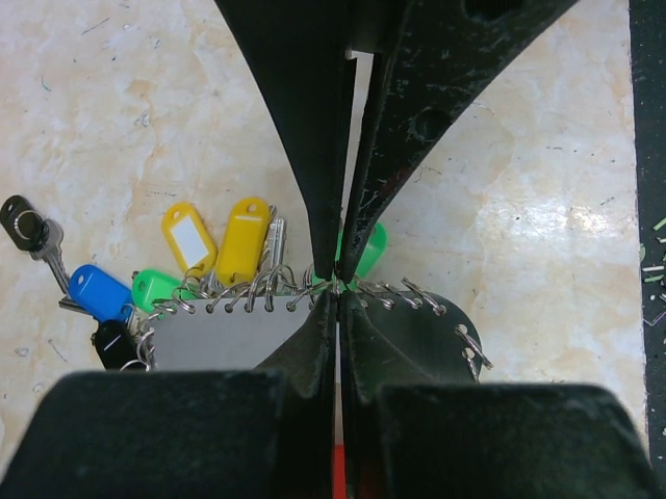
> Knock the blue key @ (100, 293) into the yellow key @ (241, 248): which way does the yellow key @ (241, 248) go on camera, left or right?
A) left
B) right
B
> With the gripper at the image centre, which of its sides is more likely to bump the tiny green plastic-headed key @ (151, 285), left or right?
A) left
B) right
A
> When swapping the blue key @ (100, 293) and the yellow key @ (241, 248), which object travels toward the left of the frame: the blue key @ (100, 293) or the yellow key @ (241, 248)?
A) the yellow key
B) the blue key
A
